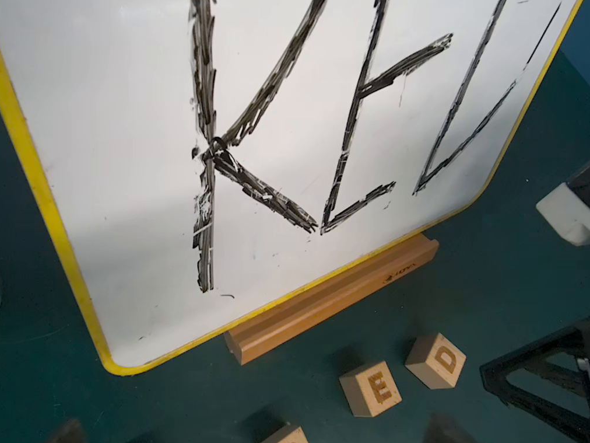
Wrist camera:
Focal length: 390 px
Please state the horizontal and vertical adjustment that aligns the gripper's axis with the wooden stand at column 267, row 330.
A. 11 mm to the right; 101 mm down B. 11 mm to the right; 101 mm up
A.
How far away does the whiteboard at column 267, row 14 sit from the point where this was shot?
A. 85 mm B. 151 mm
B.
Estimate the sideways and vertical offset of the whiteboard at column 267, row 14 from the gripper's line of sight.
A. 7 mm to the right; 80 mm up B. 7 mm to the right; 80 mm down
A.
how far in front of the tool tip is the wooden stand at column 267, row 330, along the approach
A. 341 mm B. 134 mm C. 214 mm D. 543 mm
B.
